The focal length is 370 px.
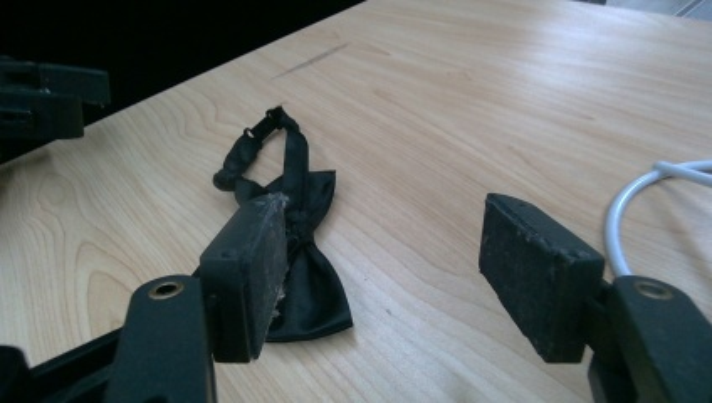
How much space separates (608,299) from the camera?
0.218 feet

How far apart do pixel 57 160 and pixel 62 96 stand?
119 mm

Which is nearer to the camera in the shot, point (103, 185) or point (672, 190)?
point (672, 190)

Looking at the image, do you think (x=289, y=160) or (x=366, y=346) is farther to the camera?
(x=289, y=160)

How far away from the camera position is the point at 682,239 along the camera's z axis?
0.163m

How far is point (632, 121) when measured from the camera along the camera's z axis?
22.3 centimetres

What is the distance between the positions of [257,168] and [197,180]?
4.0 cm

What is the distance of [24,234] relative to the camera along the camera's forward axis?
224 mm

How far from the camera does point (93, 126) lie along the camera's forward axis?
0.309 meters

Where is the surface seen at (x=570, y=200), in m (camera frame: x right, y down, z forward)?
(0.112, -0.001, 0.187)

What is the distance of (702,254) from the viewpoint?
0.157 metres

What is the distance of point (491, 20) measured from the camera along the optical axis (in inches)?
13.86

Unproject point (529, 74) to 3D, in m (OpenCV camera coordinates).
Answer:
(0.134, -0.097, 0.276)

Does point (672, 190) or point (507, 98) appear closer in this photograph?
point (672, 190)

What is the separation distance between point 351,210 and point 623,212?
136 mm

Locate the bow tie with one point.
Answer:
(313,291)

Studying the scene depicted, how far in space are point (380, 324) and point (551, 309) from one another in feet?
0.306

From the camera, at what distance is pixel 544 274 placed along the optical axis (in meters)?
0.073
